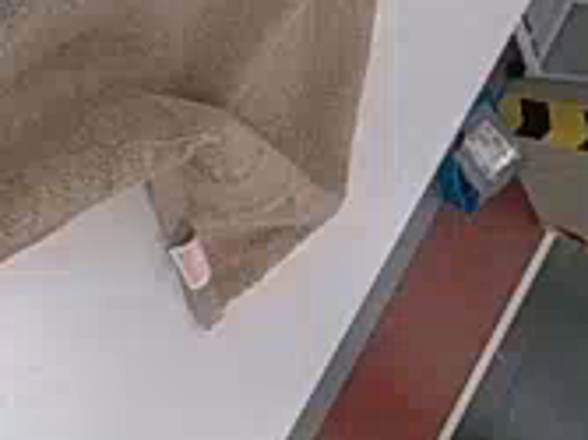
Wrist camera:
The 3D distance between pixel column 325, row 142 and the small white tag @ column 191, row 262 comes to 10 centimeters.
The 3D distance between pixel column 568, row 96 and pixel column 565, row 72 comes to 8 centimeters.
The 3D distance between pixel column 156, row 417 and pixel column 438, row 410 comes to 259 centimeters.
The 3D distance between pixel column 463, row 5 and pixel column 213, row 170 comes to 26 centimeters.
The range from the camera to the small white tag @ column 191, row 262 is 40 centimeters.
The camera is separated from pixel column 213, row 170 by 37 centimeters.
